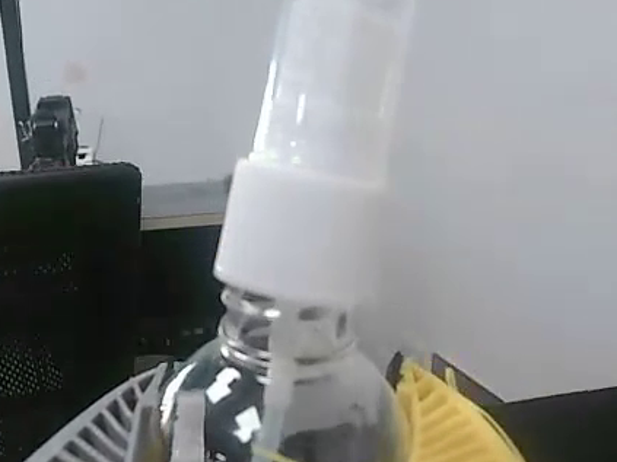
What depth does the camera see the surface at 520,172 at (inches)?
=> 46.2 inches
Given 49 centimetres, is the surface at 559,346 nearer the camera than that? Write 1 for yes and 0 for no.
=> 0
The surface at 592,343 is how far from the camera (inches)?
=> 41.2 inches
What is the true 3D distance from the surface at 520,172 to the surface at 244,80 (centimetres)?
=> 78.0 centimetres
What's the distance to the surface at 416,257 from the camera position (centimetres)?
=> 151.6 centimetres
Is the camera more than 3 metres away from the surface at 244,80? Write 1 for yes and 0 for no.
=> 0
